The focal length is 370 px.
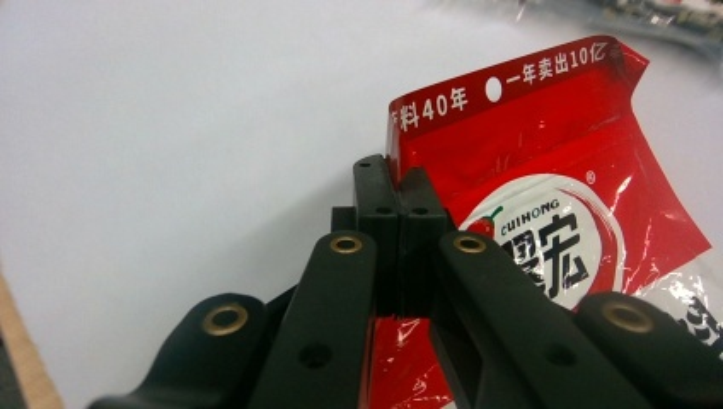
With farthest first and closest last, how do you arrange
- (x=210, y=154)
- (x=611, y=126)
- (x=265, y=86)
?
(x=265, y=86) > (x=210, y=154) > (x=611, y=126)

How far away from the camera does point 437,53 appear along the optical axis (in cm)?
22.2

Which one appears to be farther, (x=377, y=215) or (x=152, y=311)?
(x=152, y=311)

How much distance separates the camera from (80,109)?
0.194 m

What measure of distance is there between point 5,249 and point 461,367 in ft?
0.635

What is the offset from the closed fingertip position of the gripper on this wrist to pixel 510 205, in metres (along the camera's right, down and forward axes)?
(0.048, 0.005, 0.024)

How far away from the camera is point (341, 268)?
72 millimetres

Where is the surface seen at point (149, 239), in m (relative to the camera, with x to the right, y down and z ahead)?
(-0.093, 0.015, 0.162)

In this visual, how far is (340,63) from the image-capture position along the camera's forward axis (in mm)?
216

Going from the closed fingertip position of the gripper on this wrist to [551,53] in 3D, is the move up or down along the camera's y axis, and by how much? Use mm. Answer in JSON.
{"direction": "up", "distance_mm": 48}

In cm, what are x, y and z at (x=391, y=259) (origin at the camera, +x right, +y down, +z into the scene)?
(0.7, 1.3, 8.9)

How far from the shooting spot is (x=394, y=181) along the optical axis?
11.5cm

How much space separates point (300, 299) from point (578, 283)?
121 mm

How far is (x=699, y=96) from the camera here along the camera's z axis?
0.700 ft

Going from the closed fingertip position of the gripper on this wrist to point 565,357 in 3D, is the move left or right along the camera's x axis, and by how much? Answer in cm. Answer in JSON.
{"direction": "right", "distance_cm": 2.4}

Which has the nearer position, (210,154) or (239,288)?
(239,288)

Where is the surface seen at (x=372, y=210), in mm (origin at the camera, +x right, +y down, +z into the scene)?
(3, 1, 90)

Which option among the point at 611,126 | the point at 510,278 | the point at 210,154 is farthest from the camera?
the point at 210,154

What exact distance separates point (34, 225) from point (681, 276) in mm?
285

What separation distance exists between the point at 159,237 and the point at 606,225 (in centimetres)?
18.8

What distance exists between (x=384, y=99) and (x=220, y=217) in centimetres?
10.6

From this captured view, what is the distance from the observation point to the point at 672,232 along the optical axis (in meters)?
0.162

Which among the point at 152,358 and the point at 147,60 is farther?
the point at 147,60

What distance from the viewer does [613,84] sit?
0.148m

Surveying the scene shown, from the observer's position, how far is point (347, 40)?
0.225 metres

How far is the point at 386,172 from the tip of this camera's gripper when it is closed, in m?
0.013

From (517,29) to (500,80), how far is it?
14.3 cm
